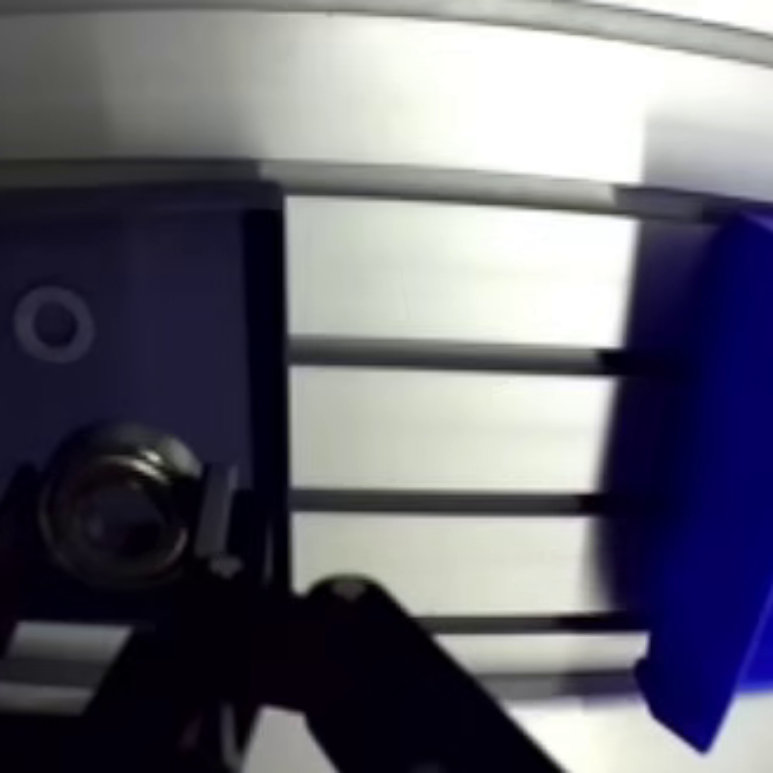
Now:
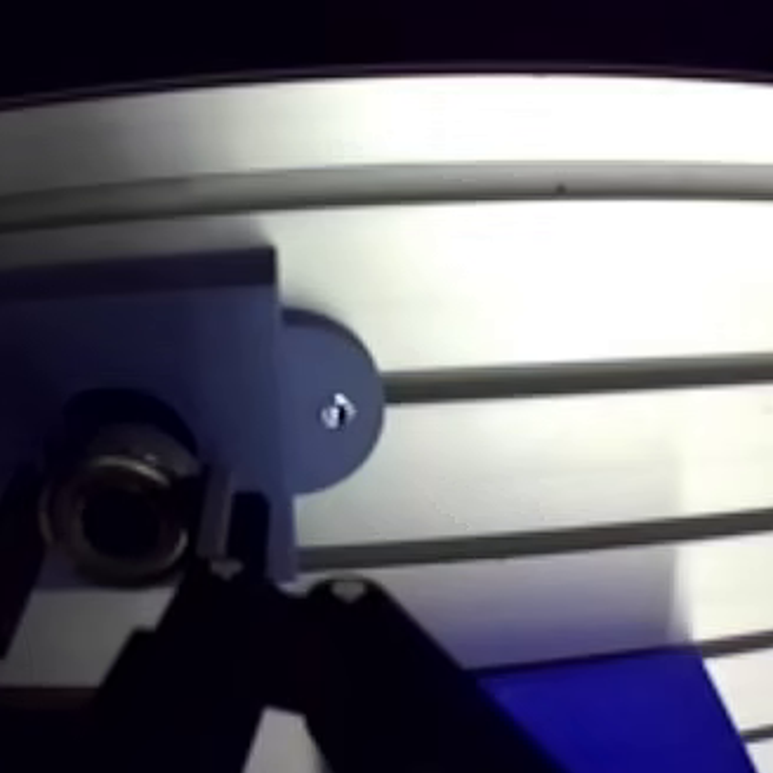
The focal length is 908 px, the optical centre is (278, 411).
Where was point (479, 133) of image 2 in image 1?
out of view
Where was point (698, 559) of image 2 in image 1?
out of view
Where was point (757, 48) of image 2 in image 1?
out of view
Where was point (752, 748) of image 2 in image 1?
out of view
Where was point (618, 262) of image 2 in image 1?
out of view
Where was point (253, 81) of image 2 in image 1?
out of view
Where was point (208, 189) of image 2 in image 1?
out of view
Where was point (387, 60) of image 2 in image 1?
out of view
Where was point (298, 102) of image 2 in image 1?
out of view
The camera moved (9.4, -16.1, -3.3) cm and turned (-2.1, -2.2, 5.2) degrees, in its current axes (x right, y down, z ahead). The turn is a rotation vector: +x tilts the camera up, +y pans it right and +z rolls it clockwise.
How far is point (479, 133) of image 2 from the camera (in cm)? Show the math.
Match in image 1: out of view, so can't triangulate
Depth by eye ≈ 18.6 cm
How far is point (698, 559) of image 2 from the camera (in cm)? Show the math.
Match in image 1: out of view, so can't triangulate
Depth by eye ≈ 24.2 cm
